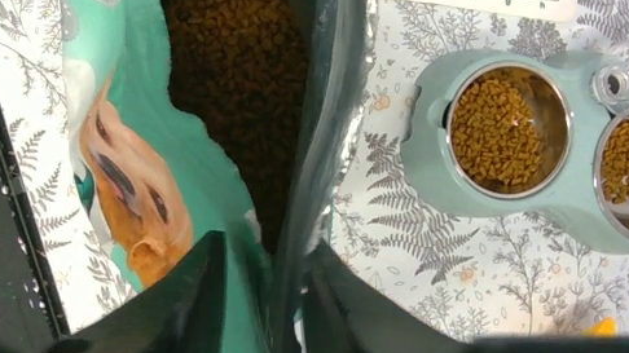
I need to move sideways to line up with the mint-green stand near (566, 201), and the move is 26.8 centimeters right.
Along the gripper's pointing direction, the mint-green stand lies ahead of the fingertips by 21.3 centimeters.
